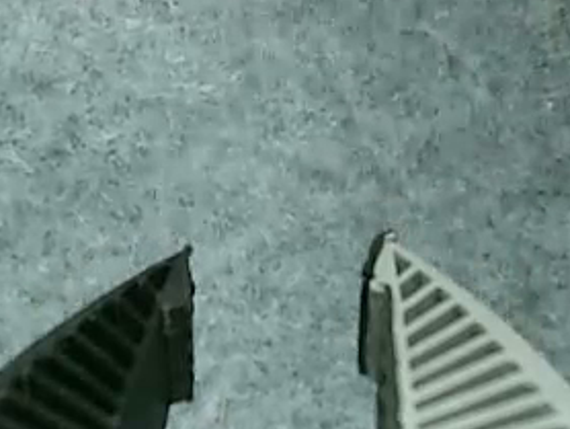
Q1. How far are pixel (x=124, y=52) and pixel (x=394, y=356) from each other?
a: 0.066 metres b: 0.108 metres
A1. b

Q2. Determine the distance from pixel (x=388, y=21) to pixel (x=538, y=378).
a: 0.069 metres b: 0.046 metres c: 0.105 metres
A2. c

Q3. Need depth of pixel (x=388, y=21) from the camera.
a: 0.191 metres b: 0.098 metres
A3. a

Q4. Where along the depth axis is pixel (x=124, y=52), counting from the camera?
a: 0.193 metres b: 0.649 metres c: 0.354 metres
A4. a

